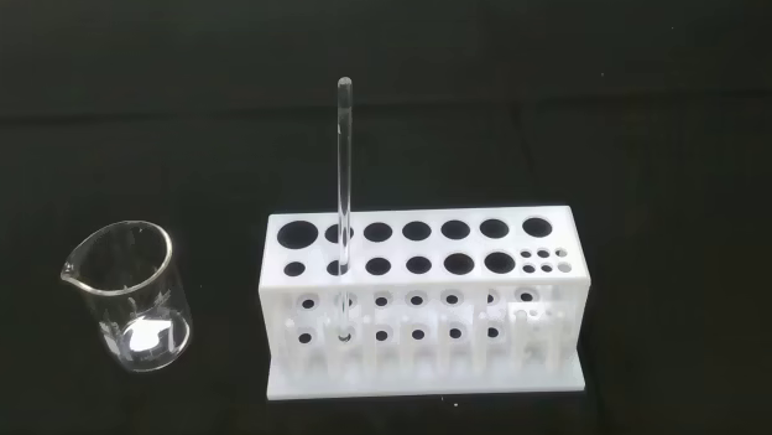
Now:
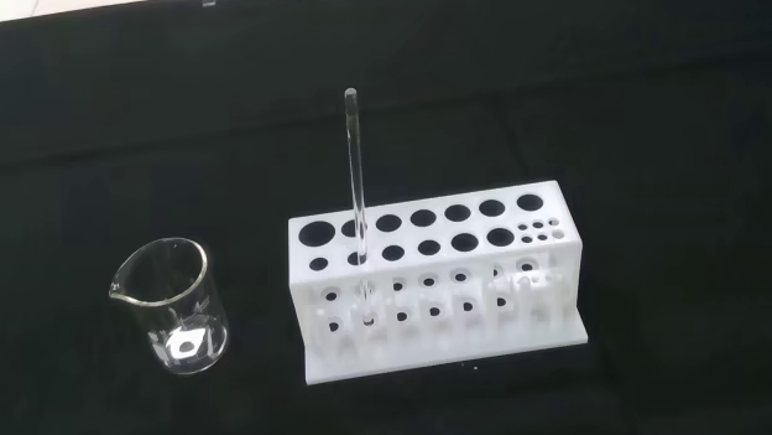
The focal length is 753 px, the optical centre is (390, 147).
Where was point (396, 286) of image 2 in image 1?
[379, 301]
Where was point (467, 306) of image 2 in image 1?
[454, 333]
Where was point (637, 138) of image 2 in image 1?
[664, 167]
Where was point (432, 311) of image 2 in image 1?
[415, 334]
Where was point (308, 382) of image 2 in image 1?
[269, 397]
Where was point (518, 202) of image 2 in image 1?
[525, 226]
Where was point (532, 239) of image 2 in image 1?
[535, 269]
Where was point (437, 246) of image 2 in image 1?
[428, 264]
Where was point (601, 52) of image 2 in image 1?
[635, 70]
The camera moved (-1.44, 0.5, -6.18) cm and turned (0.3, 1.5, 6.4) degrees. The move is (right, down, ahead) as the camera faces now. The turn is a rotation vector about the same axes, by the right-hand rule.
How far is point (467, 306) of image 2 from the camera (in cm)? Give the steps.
Match in image 1: (454, 333)
Lens distortion: small
With the camera's turn undone = (454, 333) rotated by (-0.3, -1.5, -6.4) degrees = (455, 330)
Disparity in y = 330 − 306 = 24 px
Pixels from centre = 330 − 147 = 183 px
Depth = (focal length × move down − pixels from centre × move ahead) ÷ disparity = (753 × 0.5 − 183 × (-6.18)) ÷ 24 = (376.5 − (-1130.94)) ÷ 24 = 1507.44 ÷ 24 = 62.8 cm
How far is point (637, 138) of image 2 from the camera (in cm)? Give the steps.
Match in image 1: (664, 167)
Lens distortion: small
With the camera's turn undone = (664, 167) rotated by (-0.3, -1.5, -6.4) degrees = (643, 141)
Disparity in x = 643 − 637 = 6 px, too small to triangulate
Depth ≈ 80.0 cm
